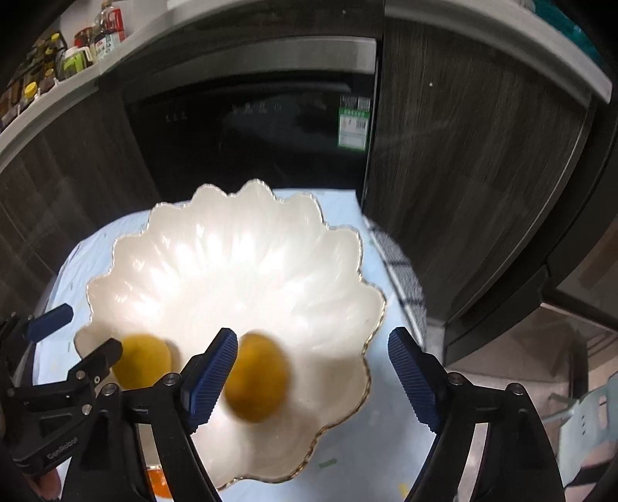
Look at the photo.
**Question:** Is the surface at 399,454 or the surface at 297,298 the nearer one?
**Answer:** surface at 399,454

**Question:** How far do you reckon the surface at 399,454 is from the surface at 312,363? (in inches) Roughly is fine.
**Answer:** 4

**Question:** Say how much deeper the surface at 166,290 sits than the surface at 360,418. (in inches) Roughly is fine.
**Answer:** 3

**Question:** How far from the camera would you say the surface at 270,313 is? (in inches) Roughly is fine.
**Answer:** 9

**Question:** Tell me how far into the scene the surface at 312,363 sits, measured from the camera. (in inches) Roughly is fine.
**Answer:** 7

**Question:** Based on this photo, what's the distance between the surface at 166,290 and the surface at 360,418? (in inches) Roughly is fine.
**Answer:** 9

